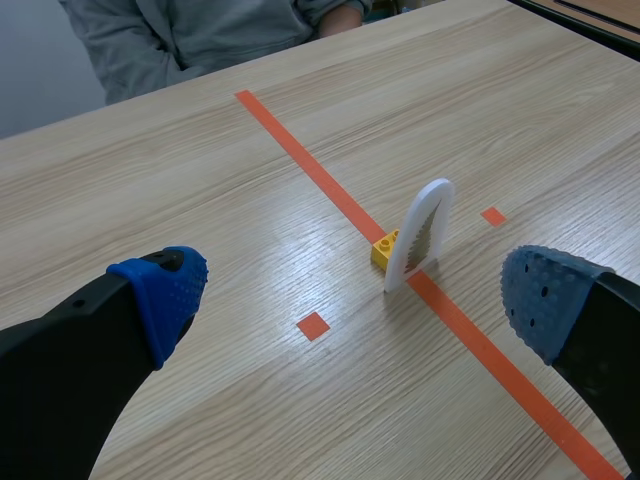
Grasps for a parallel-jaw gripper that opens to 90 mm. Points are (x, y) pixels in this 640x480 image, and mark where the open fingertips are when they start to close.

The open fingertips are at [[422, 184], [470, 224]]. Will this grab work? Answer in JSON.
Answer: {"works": true}

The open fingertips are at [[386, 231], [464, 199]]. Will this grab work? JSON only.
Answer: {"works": true}

